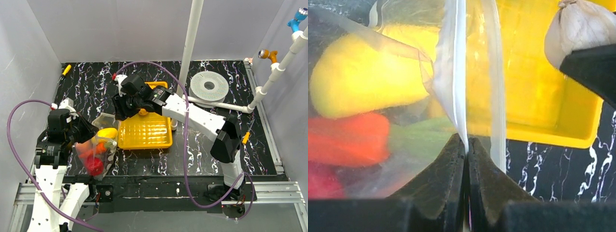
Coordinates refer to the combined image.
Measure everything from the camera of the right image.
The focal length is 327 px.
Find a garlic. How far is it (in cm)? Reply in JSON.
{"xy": [583, 28], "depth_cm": 18.9}
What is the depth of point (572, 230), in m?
0.031
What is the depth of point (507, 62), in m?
0.425
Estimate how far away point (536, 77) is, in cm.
45.2
